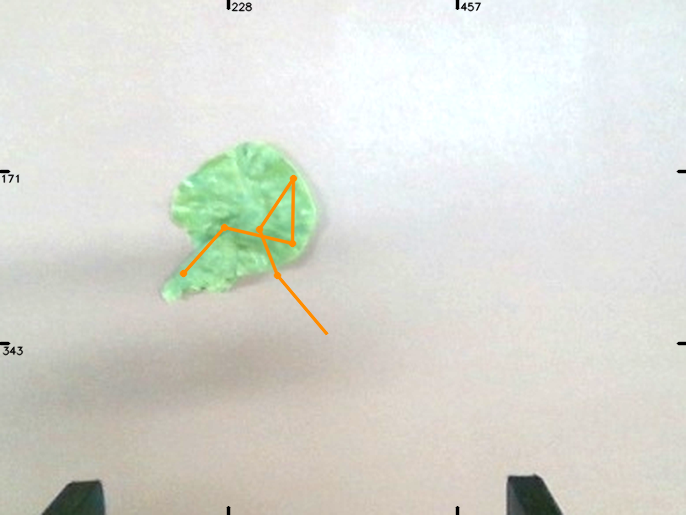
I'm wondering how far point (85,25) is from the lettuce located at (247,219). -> Roughly 20 cm.
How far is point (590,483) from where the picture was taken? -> Roughly 58 cm.
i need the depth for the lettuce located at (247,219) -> Roughly 54 cm.
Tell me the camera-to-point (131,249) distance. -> Roughly 55 cm.
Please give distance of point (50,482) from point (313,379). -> Roughly 24 cm.
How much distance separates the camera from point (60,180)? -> Roughly 54 cm.
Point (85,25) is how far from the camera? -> Roughly 53 cm.
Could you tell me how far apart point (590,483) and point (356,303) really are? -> Roughly 25 cm.
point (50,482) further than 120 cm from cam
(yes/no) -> No.
